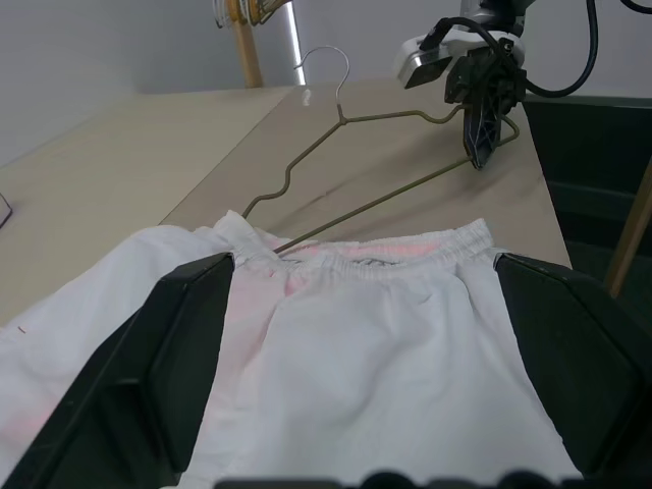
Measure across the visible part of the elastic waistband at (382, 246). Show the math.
True size ≈ 23.0 cm
Endpoints: (229, 242), (482, 250)
Size in pixels = √((482 - 229)² + (250 - 242)²) = 253 px
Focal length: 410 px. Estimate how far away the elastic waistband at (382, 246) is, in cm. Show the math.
Depth = focal length · true size / size in pixels = 410 · 23.0 / 253 = 37.3 cm
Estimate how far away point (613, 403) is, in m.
0.063
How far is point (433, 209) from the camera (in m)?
0.406
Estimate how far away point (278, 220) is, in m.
0.433
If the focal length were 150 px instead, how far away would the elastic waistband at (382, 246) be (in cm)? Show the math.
Depth = focal length · true size / size in pixels = 150 · 23.0 / 253 = 13.6 cm
